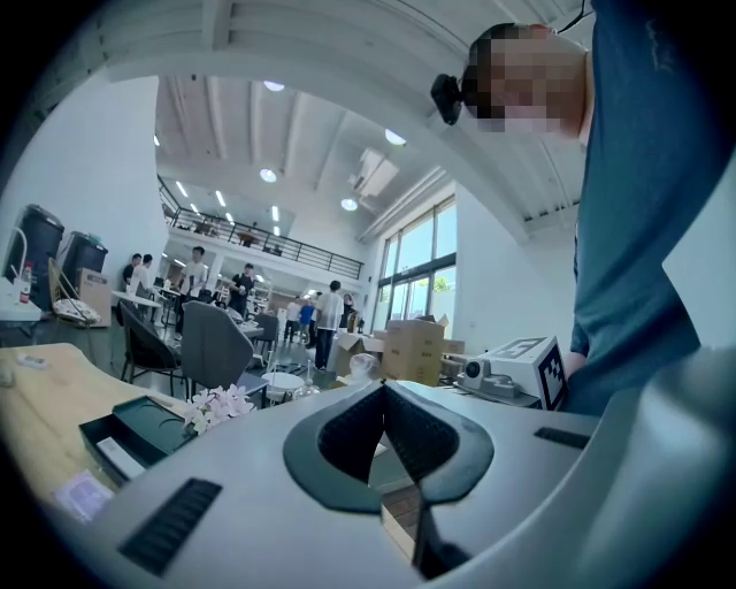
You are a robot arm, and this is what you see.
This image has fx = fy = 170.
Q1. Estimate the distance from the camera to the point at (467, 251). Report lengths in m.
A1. 2.90 meters

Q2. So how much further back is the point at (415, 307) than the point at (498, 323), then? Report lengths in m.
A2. 2.10 meters

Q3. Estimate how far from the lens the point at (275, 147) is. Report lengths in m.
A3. 4.33 meters

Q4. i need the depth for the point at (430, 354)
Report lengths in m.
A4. 1.74 meters

